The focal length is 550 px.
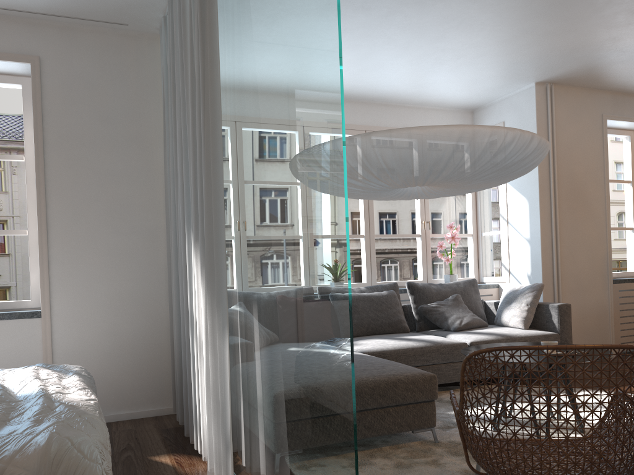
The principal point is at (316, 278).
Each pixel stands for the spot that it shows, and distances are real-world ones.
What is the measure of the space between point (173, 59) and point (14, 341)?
83.7 inches

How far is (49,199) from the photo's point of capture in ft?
12.3

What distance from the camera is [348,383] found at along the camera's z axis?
144 centimetres

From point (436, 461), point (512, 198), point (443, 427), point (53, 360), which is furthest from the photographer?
point (512, 198)

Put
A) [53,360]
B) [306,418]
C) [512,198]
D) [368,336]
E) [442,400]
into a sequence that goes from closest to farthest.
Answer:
[306,418], [53,360], [442,400], [368,336], [512,198]

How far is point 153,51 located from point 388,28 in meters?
1.73

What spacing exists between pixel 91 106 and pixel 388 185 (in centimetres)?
227

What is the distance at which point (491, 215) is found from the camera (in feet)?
168

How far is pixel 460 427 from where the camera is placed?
211 cm

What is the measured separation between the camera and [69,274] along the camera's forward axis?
12.4 feet

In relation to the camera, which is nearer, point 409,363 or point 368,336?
point 409,363

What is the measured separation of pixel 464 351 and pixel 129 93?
9.63 feet

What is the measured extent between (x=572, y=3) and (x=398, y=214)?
51157 millimetres

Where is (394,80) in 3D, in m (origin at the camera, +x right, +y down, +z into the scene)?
(0.73, -1.87, 5.17)

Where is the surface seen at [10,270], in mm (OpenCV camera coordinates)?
(-30746, -809, 54982)

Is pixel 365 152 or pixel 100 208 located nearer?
pixel 365 152

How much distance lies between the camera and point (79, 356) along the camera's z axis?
380 centimetres

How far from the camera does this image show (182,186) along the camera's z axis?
3.13 meters

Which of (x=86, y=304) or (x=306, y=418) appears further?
(x=86, y=304)

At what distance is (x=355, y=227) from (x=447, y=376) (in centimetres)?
5120

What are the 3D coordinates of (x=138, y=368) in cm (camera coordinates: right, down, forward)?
(-129, 65, 395)

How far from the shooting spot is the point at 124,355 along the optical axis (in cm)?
392

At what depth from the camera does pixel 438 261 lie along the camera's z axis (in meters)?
53.5
